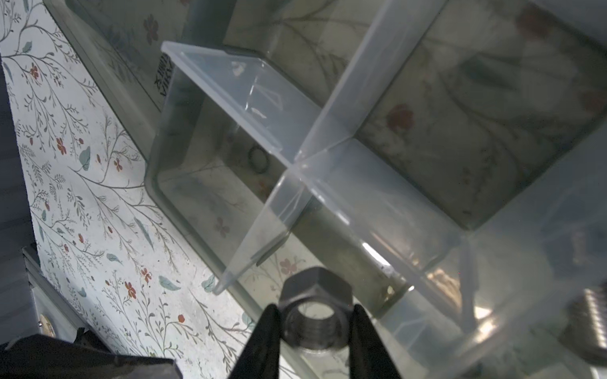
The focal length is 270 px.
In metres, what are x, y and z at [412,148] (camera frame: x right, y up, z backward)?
(0.048, 0.017, -0.115)

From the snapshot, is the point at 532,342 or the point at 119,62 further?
the point at 119,62

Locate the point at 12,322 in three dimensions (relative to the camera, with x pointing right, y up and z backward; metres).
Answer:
(-0.530, -0.226, -0.538)

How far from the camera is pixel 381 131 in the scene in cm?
11.9

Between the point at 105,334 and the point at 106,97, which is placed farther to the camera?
the point at 105,334

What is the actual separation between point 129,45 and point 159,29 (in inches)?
1.43

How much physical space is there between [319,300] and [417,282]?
1.23 inches

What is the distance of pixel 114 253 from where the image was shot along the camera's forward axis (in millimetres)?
303

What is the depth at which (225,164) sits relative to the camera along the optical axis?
17.4 cm

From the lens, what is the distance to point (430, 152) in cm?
11.1

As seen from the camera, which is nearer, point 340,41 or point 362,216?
point 362,216

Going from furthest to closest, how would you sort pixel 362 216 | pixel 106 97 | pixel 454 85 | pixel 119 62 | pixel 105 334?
pixel 105 334 > pixel 119 62 > pixel 106 97 > pixel 454 85 > pixel 362 216

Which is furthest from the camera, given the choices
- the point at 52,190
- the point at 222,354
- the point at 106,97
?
the point at 52,190

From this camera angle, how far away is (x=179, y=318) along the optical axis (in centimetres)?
26.6

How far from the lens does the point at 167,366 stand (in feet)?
0.47

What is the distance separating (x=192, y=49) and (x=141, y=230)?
0.21m

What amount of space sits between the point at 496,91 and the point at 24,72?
0.44 metres

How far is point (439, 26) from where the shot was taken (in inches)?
3.79

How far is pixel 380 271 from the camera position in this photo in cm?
14.0

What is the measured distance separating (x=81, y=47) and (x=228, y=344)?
241 millimetres

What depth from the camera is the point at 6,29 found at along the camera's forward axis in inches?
11.66

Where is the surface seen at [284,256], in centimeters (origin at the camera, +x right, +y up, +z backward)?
(-1.2, -3.9, -17.4)

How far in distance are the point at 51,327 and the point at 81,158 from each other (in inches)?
15.97
